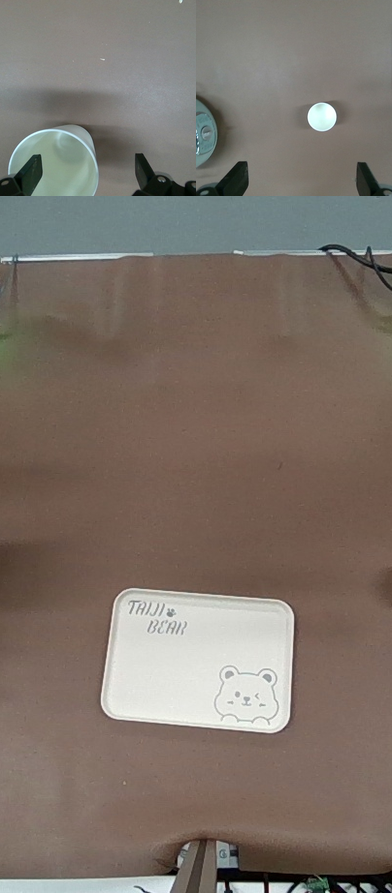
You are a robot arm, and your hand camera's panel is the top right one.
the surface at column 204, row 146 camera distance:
55.2 centimeters
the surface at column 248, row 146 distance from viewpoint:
62.7 centimeters
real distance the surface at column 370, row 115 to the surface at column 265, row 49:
38.0 centimeters
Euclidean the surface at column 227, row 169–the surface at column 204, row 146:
14.7 centimeters
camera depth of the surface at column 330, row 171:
58.6 centimeters
